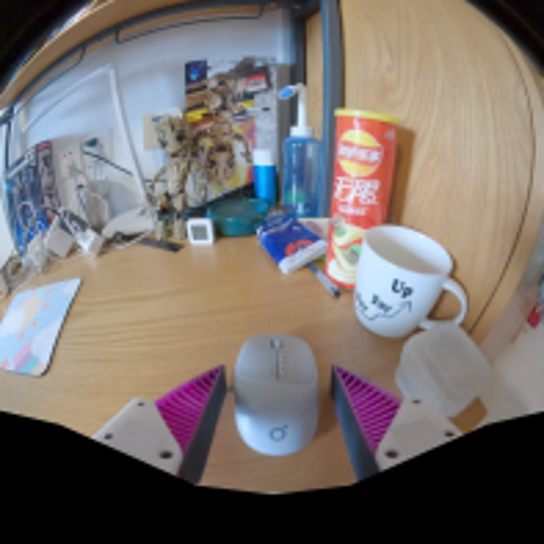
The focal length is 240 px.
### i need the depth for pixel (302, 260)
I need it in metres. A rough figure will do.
Approx. 0.32 m

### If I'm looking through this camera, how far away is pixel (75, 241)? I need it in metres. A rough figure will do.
Approx. 0.41 m

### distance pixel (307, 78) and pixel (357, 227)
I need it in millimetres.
Approx. 410 mm

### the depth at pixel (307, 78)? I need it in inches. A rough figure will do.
Approx. 16 in

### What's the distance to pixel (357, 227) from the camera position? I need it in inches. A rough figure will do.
Approx. 9 in

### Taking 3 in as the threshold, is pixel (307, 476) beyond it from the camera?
Yep

